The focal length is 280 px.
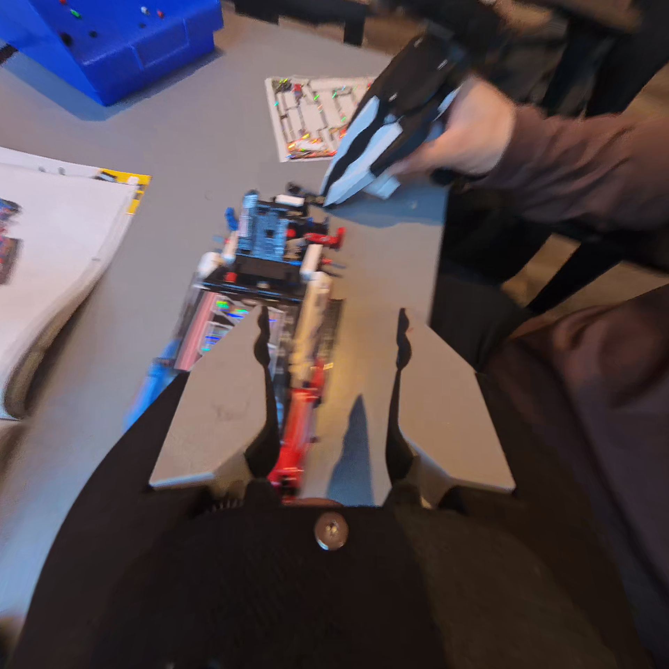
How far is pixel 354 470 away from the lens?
22.7 cm

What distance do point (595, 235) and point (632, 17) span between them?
0.558 m

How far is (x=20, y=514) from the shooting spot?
19.3cm

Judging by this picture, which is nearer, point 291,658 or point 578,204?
point 291,658

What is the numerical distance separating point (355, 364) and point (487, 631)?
0.721 ft

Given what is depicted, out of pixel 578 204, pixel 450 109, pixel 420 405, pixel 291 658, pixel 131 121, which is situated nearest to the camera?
pixel 291 658

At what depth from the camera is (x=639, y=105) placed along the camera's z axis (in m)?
1.755

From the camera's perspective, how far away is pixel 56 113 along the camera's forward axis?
33.0cm

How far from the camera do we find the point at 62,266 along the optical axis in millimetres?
258

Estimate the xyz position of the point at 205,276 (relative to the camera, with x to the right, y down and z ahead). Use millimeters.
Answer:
(-94, -42, 206)

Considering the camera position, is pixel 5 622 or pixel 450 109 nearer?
pixel 5 622

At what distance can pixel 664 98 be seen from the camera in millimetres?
1814

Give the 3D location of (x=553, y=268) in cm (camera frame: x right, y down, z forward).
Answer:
(94.1, -28.4, 120.6)

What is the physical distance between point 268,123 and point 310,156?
0.076m

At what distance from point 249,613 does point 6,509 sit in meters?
0.275

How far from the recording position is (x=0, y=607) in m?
0.176

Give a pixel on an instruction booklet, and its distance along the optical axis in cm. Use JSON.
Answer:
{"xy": [54, 253], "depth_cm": 26.3}

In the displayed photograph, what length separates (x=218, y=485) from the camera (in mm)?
62
